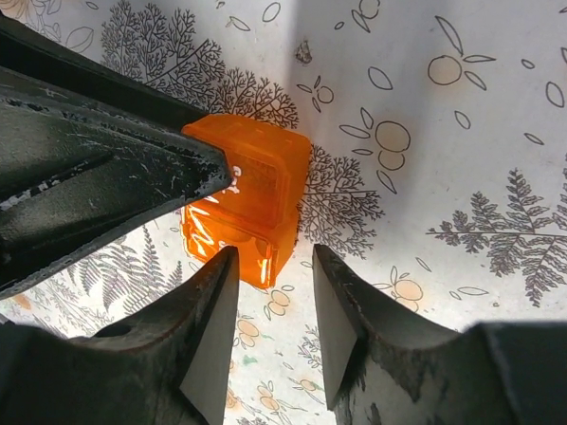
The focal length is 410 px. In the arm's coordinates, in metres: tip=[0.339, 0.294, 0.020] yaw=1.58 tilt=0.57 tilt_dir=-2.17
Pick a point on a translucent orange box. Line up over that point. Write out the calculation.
Translucent orange box: pixel (245, 218)
Where the gripper would land: (275, 252)
Offset right in the image ≈ -0.008 m
Offset up in the image ≈ 0.016 m
Image right, in the arm's axes = (cos(yaw), sin(yaw)) = (cos(1.58), sin(1.58)) = (-0.009, 1.000)
Image up, in the arm's axes = (-sin(yaw), cos(yaw)) = (-1.000, -0.009)
Move = offset right × image right + offset up × image up = -0.008 × (-0.009, 1.000) + 0.016 × (-1.000, -0.009) = (-0.016, -0.008) m
New position = tip + move = (0.339, 0.294) + (-0.016, -0.008) = (0.323, 0.286) m
Length of the move = √((-0.016)² + (-0.008)²) = 0.018 m
Lined up before the move (within 0.02 m)? 0.018 < 0.02, so yes
